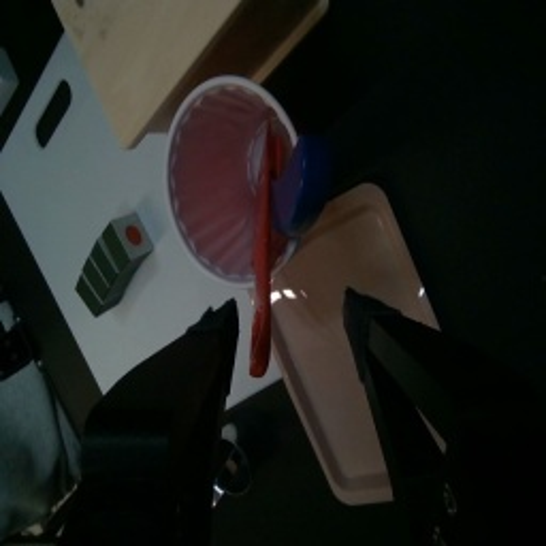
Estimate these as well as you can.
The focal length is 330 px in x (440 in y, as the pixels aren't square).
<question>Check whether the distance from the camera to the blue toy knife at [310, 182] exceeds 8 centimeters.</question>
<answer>Yes</answer>
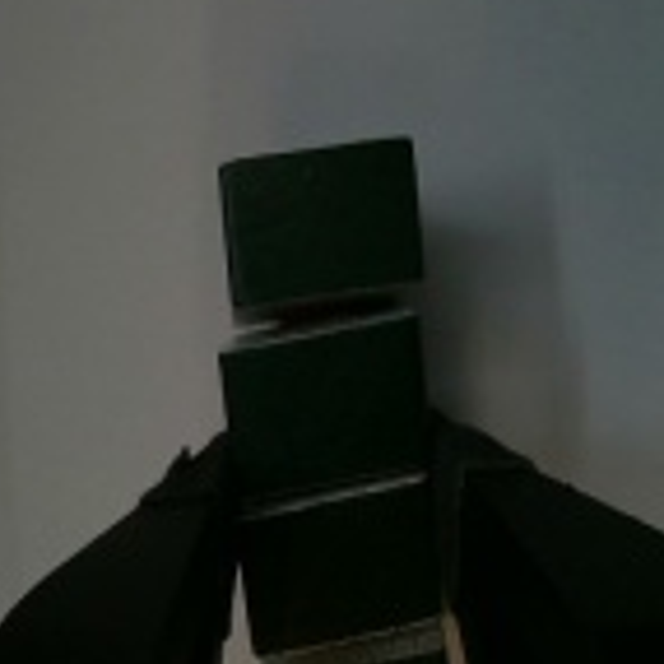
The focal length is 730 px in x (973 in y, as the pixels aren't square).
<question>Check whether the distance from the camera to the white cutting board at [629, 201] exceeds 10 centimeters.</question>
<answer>Yes</answer>
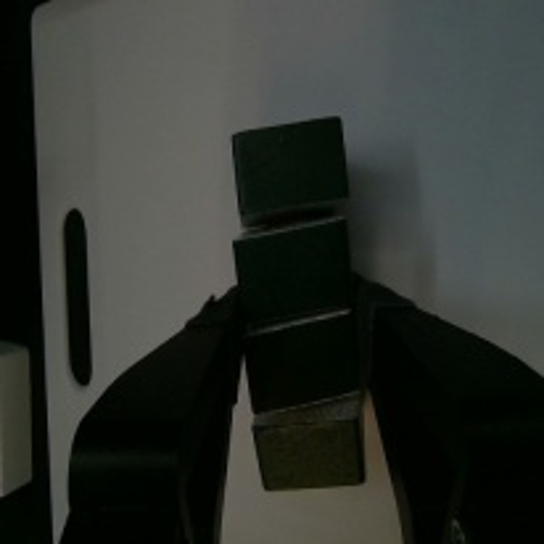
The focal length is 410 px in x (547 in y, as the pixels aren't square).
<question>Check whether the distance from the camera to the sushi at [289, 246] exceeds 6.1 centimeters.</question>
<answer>Yes</answer>
